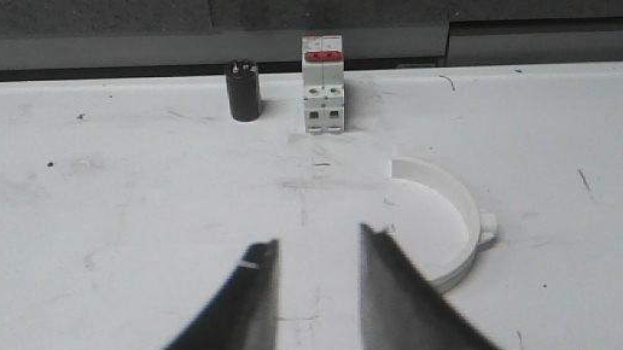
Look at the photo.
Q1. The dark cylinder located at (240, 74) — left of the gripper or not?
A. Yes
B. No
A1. A

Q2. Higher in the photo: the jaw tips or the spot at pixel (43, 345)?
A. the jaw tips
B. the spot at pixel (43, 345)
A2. A

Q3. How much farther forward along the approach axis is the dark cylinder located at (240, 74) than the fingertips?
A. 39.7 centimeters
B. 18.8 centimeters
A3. A

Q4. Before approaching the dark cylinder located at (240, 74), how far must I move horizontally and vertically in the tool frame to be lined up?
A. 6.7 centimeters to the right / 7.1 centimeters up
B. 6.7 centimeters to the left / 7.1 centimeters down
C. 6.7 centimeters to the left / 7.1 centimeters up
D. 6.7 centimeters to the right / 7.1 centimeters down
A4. B

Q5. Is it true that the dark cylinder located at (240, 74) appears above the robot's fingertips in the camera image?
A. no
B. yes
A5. B

